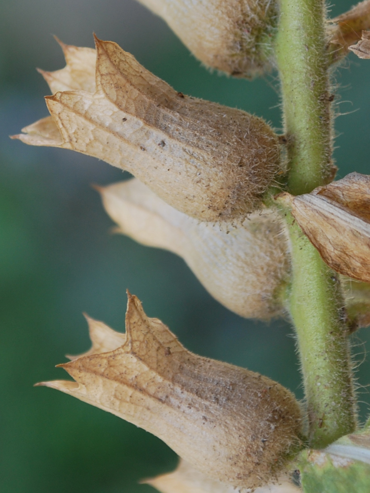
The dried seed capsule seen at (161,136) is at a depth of eight centimetres.
